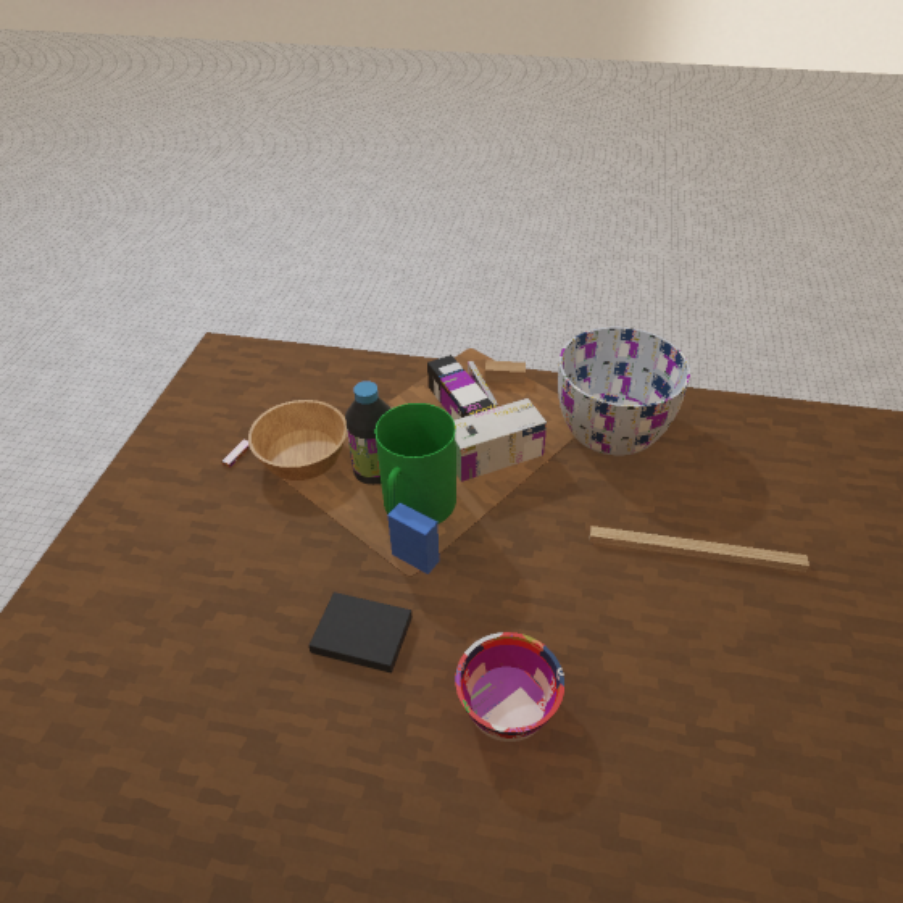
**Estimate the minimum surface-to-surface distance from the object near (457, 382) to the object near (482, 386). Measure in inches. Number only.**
0.6

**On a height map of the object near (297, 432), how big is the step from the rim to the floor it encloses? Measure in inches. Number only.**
1.6

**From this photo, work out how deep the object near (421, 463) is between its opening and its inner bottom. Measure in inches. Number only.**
4.9

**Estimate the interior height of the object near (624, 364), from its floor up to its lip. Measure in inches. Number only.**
4.2

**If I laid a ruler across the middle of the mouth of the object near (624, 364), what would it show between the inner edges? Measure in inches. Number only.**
6.7

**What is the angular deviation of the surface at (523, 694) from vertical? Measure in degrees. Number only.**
90

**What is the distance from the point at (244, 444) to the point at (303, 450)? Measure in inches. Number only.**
3.5

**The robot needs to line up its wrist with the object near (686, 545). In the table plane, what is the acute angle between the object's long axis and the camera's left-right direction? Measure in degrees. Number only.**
11

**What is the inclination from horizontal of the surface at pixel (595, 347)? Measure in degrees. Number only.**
87

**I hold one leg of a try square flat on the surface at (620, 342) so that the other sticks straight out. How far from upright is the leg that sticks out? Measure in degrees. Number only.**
88

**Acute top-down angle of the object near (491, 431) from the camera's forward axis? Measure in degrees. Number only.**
68

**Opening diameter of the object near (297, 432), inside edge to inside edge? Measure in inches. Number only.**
5.1

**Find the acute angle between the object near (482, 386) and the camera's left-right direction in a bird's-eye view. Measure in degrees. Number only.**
71

